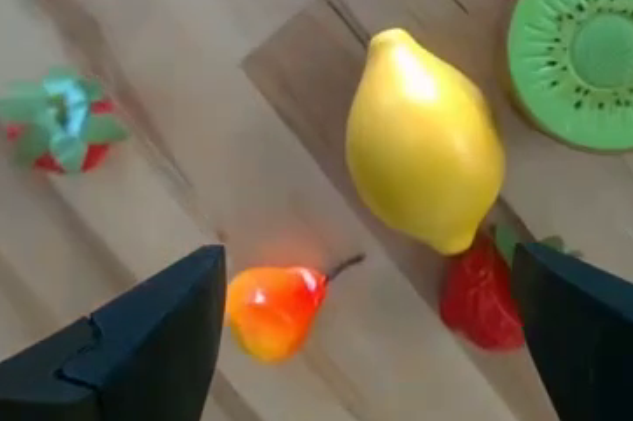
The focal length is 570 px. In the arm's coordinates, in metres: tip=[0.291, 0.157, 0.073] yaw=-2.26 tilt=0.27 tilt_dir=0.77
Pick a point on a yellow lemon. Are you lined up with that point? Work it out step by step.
Yellow lemon: pixel (425, 161)
Going straight down, the gripper lands at: (409, 186)
Error right in the picture ≈ 0.004 m
Error up in the picture ≈ 0.006 m
Picture right, in the arm's axes = (cos(yaw), sin(yaw)) = (cos(-2.26), sin(-2.26)) = (-0.636, -0.772)
Picture up, in the arm's axes = (-sin(yaw), cos(yaw)) = (0.772, -0.636)
Move = error right · picture right + error up · picture up = 0.004 · (-0.636, -0.772) + 0.006 · (0.772, -0.636) = (0.002, -0.007) m
Goal = tip + move = (0.291, 0.157) + (0.002, -0.007) = (0.293, 0.150) m
Distance to move = √(0.002² + (-0.007)²) = 0.007 m
Lined up (within 0.02 m)? 0.007 < 0.02, so yes
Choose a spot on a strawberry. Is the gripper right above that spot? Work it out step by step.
Strawberry: pixel (481, 292)
Going straight down, the gripper lands at: (409, 186)
Error right in the picture ≈ 0.022 m
Error up in the picture ≈ -0.034 m
Picture right, in the arm's axes = (cos(yaw), sin(yaw)) = (cos(-2.26), sin(-2.26)) = (-0.636, -0.772)
Picture up, in the arm's axes = (-sin(yaw), cos(yaw)) = (0.772, -0.636)
Move = error right · picture right + error up · picture up = 0.022 · (-0.636, -0.772) + (-0.034) · (0.772, -0.636) = (-0.040, 0.005) m
Goal = tip + move = (0.291, 0.157) + (-0.040, 0.005) = (0.251, 0.162) m
Distance to move = √((-0.040)² + 0.005²) = 0.040 m
Lined up (within 0.02 m)? 0.040 ≥ 0.02, so no
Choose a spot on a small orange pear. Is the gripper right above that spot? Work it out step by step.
Small orange pear: pixel (275, 310)
Going straight down, the gripper lands at: (409, 186)
Error right in the picture ≈ -0.042 m
Error up in the picture ≈ -0.053 m
Picture right, in the arm's axes = (cos(yaw), sin(yaw)) = (cos(-2.26), sin(-2.26)) = (-0.636, -0.772)
Picture up, in the arm's axes = (-sin(yaw), cos(yaw)) = (0.772, -0.636)
Move = error right · picture right + error up · picture up = -0.042 · (-0.636, -0.772) + (-0.053) · (0.772, -0.636) = (-0.014, 0.066) m
Goal = tip + move = (0.291, 0.157) + (-0.014, 0.066) = (0.277, 0.223) m
Distance to move = √((-0.014)² + 0.066²) = 0.067 m
Lined up (within 0.02 m)? 0.067 ≥ 0.02, so no
